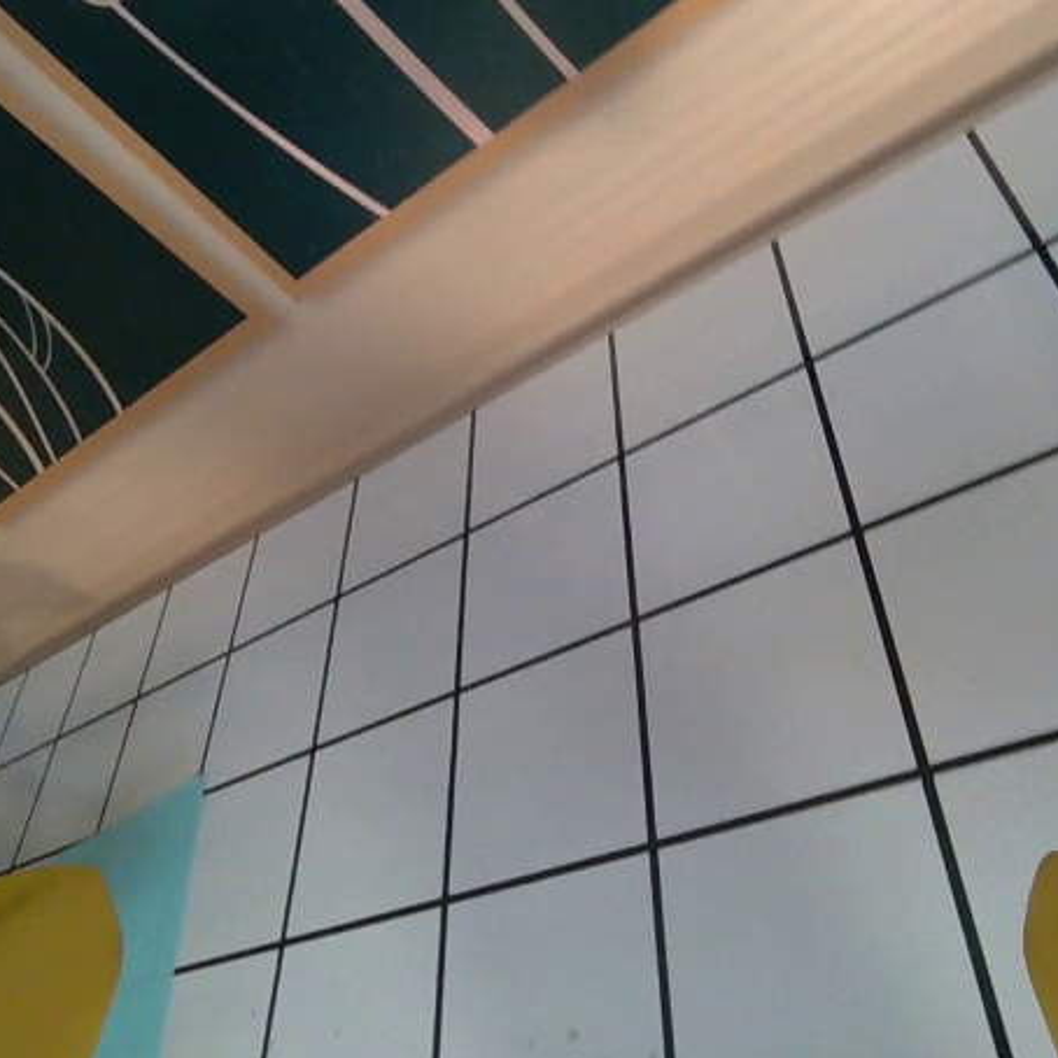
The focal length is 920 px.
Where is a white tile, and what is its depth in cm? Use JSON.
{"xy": [823, 991], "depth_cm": 27.5}
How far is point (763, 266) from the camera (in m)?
0.470
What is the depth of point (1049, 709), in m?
0.278
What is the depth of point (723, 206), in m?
0.497
